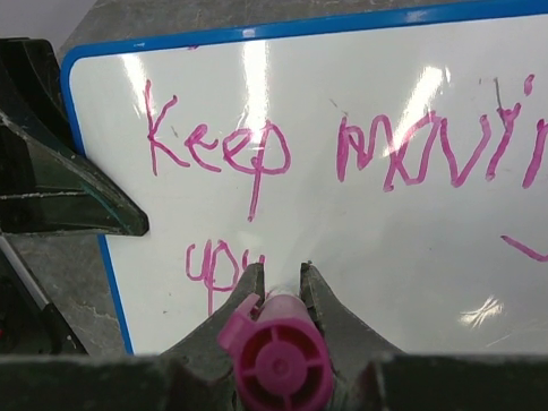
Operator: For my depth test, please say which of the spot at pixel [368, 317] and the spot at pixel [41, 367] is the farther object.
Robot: Probably the spot at pixel [368, 317].
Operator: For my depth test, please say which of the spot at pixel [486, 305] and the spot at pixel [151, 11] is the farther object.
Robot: Probably the spot at pixel [151, 11].
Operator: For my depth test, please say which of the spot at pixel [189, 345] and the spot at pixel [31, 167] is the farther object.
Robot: Probably the spot at pixel [31, 167].
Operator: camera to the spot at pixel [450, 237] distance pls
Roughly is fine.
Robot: Depth: 17 cm.
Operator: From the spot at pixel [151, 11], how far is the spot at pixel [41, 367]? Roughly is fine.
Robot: Roughly 56 cm in a straight line.
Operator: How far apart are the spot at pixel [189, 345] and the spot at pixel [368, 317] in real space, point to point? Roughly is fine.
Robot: Roughly 13 cm.
